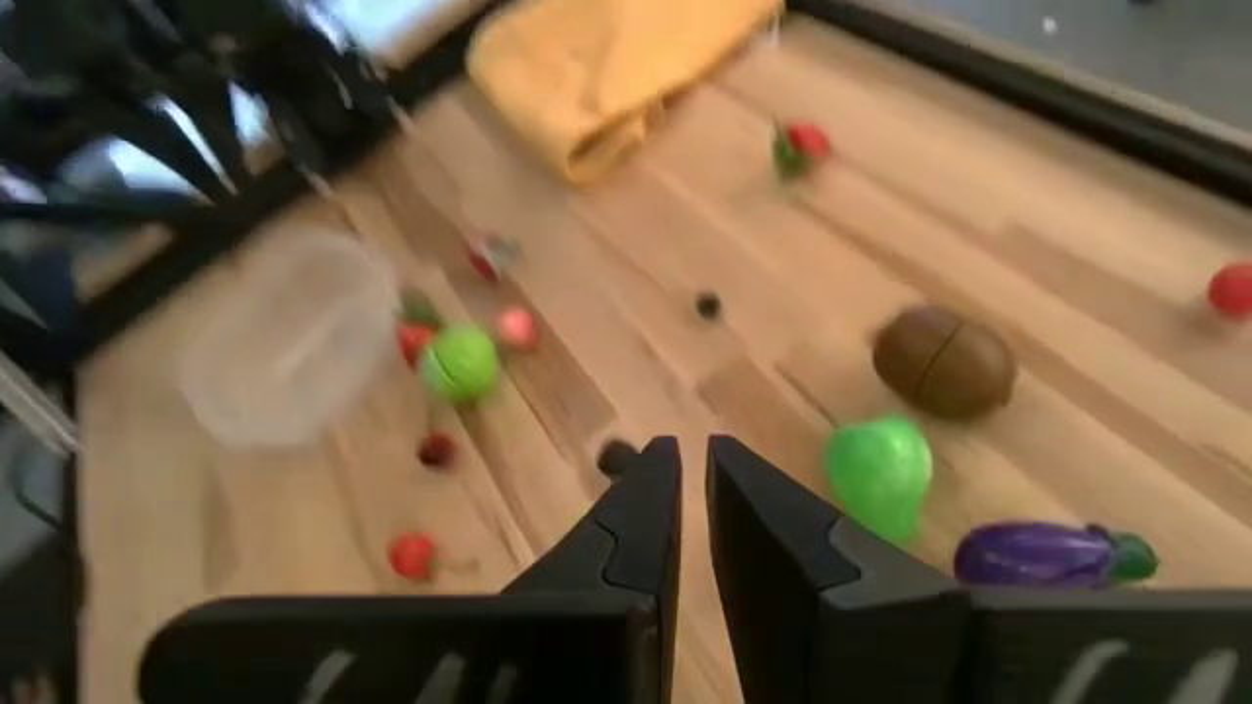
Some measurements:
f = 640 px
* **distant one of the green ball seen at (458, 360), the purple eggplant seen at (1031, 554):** the green ball
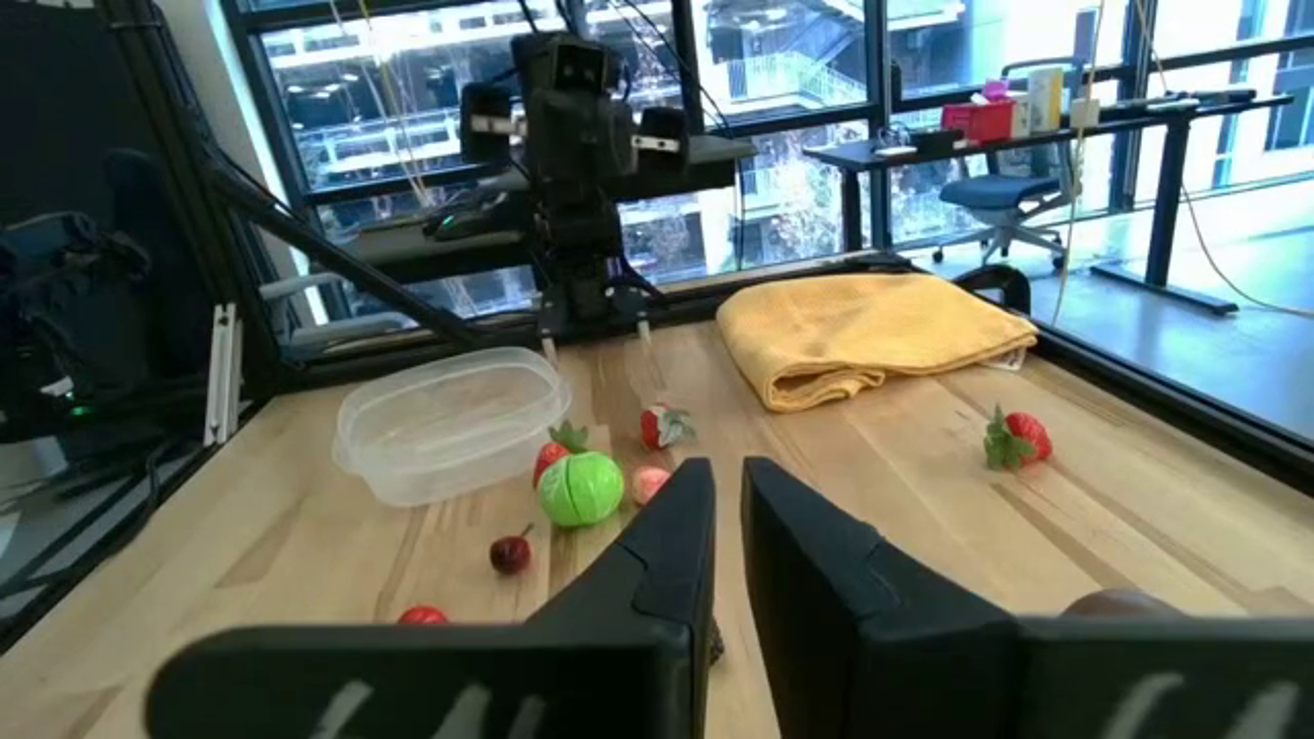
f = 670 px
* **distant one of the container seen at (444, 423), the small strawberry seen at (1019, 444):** the container
